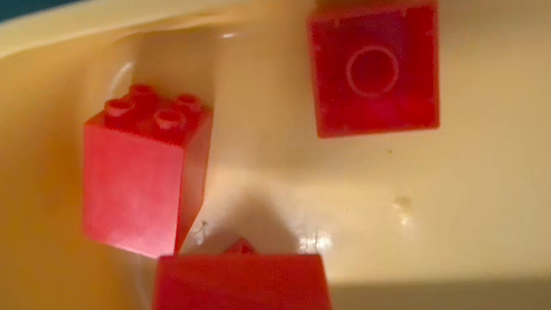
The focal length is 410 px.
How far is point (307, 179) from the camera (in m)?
0.147
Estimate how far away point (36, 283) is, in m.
0.128
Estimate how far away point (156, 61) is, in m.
0.138
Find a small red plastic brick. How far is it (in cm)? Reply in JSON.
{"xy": [371, 45], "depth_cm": 10.9}
